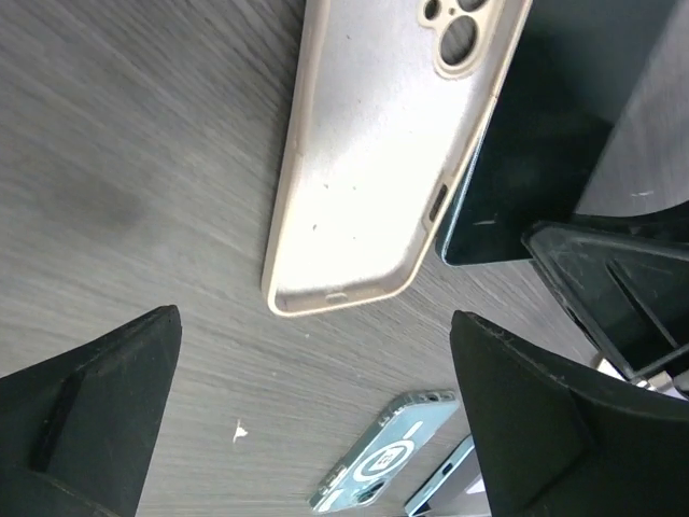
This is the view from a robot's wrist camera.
The case located at (383, 140) and the phone located at (554, 119) sit about 8.0 cm from each other.
Point (249, 455) and point (315, 246) sit about 17.1 cm from each other.
Point (45, 245) and point (237, 354) sit about 10.5 cm from each other.
Point (130, 157) and point (229, 114) sit about 3.3 cm from each other.
The depth at the phone located at (554, 119) is 20.2 cm.
The distance between the camera and the case located at (383, 140) comes out to 17.8 cm.
The camera is separated from point (45, 245) by 14.4 cm.
